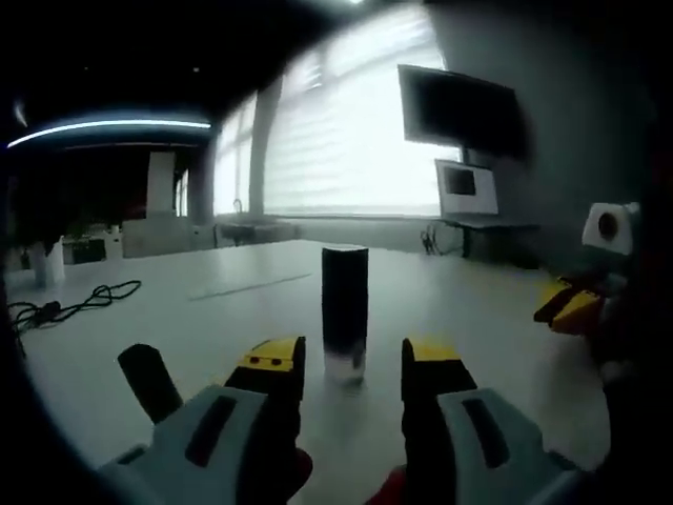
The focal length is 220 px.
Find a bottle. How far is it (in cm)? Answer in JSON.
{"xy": [344, 312], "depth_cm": 16.4}
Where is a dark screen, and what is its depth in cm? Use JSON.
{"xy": [461, 109], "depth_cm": 68.2}
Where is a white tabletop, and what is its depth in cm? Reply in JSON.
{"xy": [209, 317], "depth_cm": 28.4}
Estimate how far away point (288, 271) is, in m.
0.564
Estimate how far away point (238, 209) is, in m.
2.580
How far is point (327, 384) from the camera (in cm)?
17.4
